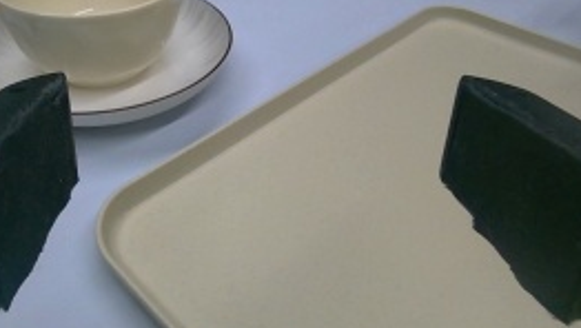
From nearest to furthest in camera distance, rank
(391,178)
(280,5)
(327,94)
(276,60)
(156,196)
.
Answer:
(156,196) → (391,178) → (327,94) → (276,60) → (280,5)

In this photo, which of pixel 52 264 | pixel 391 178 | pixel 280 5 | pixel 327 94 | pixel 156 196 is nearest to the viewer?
pixel 52 264

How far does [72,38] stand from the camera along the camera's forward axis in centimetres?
25.0

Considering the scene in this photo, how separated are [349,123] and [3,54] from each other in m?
0.24

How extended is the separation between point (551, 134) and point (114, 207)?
197 mm

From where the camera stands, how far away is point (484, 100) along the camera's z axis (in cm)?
9.5

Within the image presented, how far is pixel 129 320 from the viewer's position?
0.658 ft

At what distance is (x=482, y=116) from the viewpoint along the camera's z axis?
9.6cm

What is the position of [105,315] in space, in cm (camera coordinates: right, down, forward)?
(-7.8, 6.4, 20.0)

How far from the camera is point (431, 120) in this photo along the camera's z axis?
0.33m

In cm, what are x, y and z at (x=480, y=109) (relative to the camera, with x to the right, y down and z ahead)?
(3.6, -1.1, 9.6)

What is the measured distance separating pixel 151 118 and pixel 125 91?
1.09 inches

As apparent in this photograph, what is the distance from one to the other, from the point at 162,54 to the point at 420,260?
22.5cm

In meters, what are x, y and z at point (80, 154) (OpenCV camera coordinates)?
(-0.122, -0.005, 0.268)

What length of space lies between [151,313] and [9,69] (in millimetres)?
217

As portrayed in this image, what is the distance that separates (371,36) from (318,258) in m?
0.24

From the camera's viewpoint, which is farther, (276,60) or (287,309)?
(276,60)

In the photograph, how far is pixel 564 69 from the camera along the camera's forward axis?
39.9 centimetres

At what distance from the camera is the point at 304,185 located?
270 mm

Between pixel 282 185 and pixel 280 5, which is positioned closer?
pixel 282 185

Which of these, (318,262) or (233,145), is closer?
(318,262)

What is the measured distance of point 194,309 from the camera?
206 millimetres

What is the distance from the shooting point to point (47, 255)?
216 millimetres
